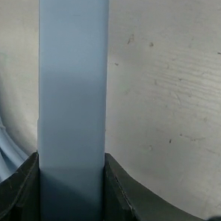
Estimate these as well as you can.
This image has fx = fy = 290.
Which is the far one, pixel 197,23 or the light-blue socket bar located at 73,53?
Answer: Pixel 197,23.
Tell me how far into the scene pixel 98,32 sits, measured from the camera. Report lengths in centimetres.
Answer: ~11 cm.
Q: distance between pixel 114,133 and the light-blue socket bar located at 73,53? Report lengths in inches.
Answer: ~4 in.
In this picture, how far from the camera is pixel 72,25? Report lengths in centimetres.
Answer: ~11 cm.
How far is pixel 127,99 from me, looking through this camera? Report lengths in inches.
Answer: ~8 in.
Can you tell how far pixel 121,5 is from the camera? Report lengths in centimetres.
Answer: ~22 cm.
